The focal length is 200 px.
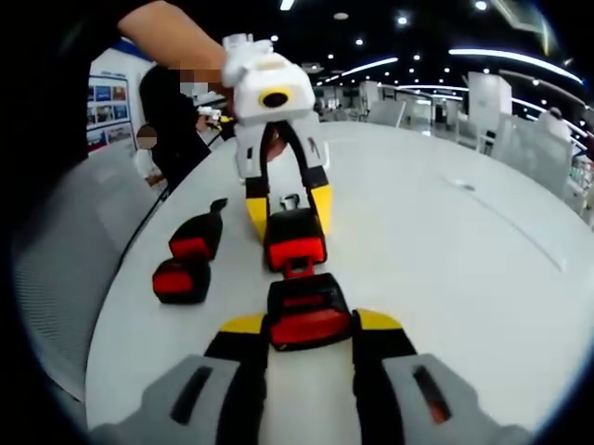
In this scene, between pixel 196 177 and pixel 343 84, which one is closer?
pixel 196 177

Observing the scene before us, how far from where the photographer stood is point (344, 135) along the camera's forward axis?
75.5 cm

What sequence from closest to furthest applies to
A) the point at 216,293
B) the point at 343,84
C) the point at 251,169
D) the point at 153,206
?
the point at 216,293, the point at 251,169, the point at 153,206, the point at 343,84

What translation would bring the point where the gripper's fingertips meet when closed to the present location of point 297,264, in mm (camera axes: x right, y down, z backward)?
(-9, -30, -34)

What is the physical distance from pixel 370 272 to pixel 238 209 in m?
0.207

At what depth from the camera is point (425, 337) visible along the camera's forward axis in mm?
100

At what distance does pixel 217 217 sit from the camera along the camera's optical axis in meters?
0.221

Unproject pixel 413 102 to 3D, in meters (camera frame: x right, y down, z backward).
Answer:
(3.295, -3.732, -4.314)

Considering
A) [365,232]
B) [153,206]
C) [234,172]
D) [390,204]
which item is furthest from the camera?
[234,172]

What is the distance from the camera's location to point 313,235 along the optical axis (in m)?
0.156

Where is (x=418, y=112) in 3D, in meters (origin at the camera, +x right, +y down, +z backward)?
(3.384, -3.375, -4.336)

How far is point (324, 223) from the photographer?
7.94 inches

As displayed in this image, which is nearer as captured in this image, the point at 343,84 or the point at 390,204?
the point at 390,204

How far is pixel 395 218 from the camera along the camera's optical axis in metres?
0.222

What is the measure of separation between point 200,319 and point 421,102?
21.720ft

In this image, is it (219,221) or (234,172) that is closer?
(219,221)

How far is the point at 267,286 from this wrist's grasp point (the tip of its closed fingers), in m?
0.048

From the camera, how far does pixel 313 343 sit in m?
0.097

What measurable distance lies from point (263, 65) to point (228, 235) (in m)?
0.187

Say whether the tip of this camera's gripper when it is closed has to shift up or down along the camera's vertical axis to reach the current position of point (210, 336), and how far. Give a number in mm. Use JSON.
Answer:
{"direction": "down", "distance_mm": 20}

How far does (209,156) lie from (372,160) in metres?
0.673

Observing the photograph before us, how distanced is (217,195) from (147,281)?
21.5 cm

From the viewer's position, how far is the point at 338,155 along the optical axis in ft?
1.597

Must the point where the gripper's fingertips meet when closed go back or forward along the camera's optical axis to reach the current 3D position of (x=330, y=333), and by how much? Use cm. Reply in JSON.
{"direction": "back", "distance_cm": 2.8}

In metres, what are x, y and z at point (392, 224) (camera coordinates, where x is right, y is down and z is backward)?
(0.103, -0.002, -0.212)

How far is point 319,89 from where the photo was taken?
5128 millimetres

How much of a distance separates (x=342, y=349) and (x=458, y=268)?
0.135 meters
